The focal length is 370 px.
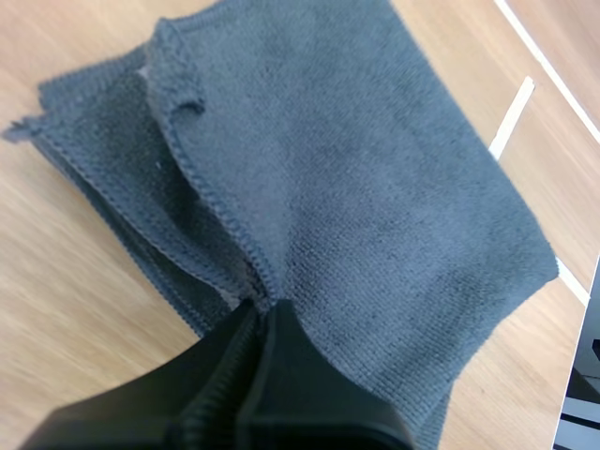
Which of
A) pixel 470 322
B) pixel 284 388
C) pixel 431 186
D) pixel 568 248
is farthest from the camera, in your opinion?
pixel 568 248

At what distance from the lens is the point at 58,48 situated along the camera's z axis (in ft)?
0.472

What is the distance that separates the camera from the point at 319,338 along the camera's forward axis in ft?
0.471

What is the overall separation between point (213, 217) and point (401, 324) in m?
0.095

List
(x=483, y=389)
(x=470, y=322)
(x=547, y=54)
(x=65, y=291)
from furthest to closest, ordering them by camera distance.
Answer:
1. (x=547, y=54)
2. (x=483, y=389)
3. (x=470, y=322)
4. (x=65, y=291)

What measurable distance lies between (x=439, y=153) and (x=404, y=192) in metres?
0.038

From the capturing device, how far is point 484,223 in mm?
201

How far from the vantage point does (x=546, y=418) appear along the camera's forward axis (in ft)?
0.797

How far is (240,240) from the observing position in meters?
0.129

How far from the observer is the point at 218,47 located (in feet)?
0.512

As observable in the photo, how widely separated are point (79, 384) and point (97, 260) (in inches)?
1.75

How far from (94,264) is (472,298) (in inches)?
6.71

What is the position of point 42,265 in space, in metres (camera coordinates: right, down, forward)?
(-0.094, 0.015, 0.129)

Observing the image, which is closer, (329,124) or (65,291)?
(65,291)

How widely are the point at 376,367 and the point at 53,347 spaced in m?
0.121

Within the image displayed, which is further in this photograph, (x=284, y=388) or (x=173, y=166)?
(x=173, y=166)

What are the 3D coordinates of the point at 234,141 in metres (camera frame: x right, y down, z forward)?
(-0.029, -0.034, 0.149)

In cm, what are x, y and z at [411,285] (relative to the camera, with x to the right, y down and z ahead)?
(5.0, 2.9, 17.2)

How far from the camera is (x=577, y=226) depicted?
306 mm

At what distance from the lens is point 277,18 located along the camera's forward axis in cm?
17.3

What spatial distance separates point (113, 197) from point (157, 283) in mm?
37

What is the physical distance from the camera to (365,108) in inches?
7.38

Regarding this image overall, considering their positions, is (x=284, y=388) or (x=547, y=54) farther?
(x=547, y=54)
